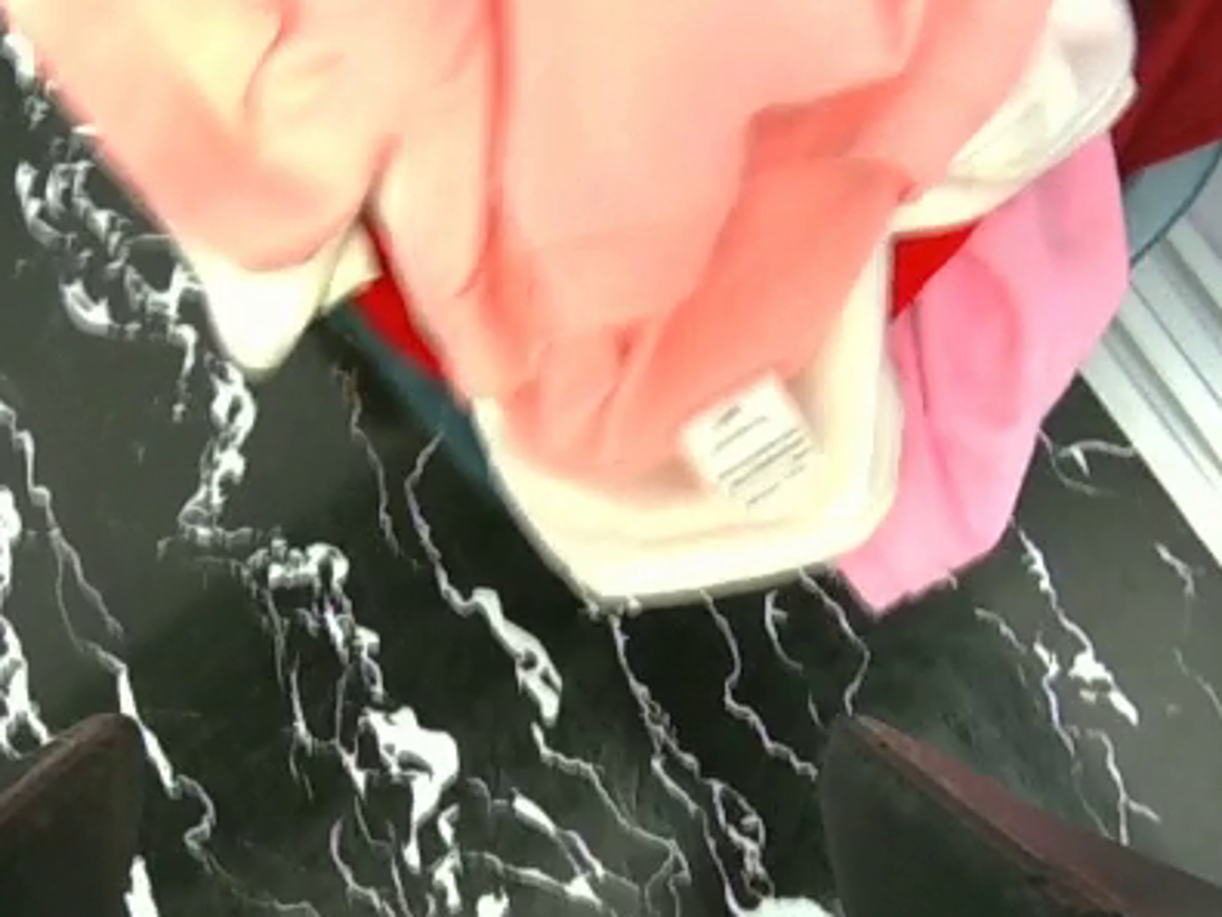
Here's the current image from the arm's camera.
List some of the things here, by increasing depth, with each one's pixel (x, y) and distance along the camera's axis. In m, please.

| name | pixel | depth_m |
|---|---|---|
| pink cloth | [979, 359] | 0.303 |
| red cloth | [384, 310] | 0.354 |

